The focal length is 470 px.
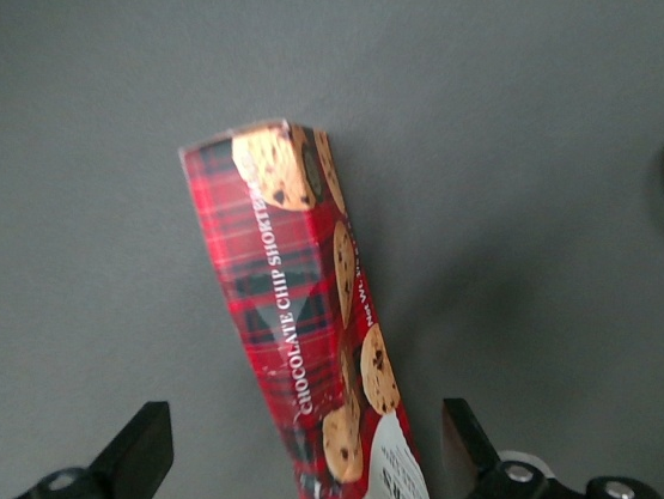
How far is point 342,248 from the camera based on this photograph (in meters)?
0.20

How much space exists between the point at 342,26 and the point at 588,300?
0.19 meters

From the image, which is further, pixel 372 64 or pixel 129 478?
pixel 372 64

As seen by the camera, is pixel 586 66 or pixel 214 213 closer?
pixel 214 213

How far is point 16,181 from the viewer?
0.833 ft

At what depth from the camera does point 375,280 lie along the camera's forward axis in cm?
24.8

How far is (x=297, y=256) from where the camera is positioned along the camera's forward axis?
6.30 inches

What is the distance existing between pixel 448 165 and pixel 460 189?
1.4 cm

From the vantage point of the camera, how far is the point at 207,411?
264 mm

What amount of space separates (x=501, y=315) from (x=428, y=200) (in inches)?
2.86

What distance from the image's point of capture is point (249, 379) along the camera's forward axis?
0.852 feet

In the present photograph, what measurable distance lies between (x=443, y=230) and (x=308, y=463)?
133 millimetres

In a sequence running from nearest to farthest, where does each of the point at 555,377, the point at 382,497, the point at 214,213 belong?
1. the point at 214,213
2. the point at 382,497
3. the point at 555,377

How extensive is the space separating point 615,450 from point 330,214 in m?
0.21

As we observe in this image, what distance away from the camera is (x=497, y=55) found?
227 mm

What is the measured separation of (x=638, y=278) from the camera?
0.24 metres

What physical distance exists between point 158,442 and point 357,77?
18.5 cm

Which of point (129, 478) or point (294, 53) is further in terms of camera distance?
point (294, 53)

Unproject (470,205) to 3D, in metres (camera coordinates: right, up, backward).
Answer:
(0.072, 0.023, -0.238)

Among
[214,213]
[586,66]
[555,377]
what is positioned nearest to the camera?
[214,213]

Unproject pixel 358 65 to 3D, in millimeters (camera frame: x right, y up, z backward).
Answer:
(13, 93, -233)

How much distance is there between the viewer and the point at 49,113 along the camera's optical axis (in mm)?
248

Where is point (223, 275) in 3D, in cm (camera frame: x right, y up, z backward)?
(-3.8, -0.9, -16.3)
